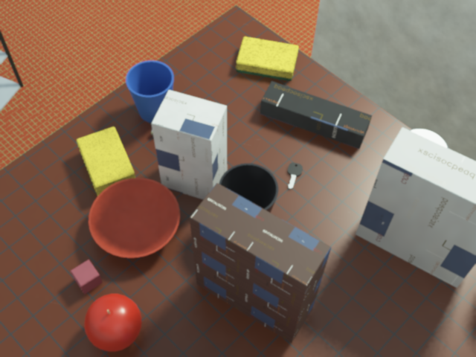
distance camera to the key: 102.5 cm.
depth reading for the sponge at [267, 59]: 112.4 cm.
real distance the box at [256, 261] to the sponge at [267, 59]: 49.2 cm.
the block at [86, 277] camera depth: 89.8 cm.
